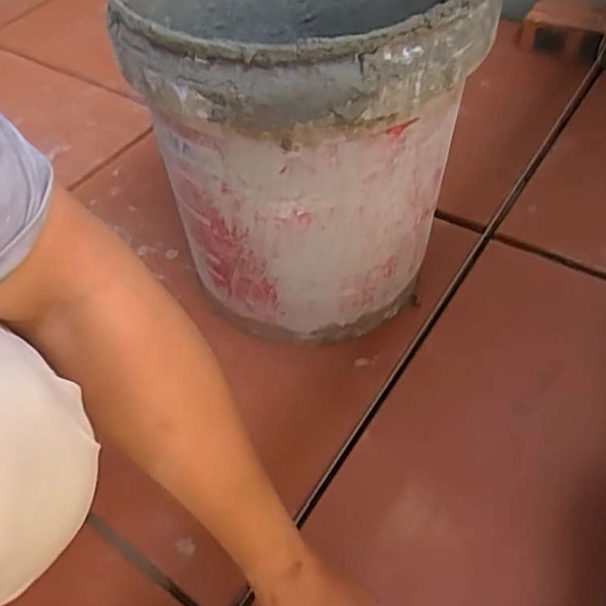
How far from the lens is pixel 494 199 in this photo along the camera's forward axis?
0.760 meters

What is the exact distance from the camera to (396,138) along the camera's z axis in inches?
17.76

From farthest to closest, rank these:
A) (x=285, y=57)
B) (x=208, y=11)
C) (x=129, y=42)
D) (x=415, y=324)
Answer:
(x=415, y=324), (x=208, y=11), (x=129, y=42), (x=285, y=57)

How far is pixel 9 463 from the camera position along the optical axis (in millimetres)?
232

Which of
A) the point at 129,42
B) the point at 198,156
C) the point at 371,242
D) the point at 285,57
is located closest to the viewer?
the point at 285,57

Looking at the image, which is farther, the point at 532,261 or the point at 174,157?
the point at 532,261

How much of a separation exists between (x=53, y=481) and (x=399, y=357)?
17.15 inches

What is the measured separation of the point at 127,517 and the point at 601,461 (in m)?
0.411

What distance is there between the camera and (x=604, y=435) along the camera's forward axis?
58.9cm

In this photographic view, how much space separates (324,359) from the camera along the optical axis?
25.41 inches

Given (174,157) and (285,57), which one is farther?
(174,157)

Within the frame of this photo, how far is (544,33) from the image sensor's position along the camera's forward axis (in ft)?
3.061

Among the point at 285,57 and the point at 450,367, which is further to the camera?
the point at 450,367

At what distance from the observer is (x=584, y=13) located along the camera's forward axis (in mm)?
907

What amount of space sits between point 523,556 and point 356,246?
279 mm

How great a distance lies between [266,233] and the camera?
512mm

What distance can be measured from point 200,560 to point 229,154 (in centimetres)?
32.8

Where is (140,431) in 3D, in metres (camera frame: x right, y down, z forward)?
(-0.090, 0.071, 0.346)

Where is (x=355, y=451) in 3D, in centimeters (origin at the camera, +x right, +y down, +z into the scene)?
(4.6, 13.3, 57.9)

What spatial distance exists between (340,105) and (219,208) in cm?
15.7

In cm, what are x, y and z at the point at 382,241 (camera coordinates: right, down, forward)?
(6.8, -5.4, 54.2)

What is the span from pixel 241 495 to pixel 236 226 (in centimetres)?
23.1

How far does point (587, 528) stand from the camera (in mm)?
537
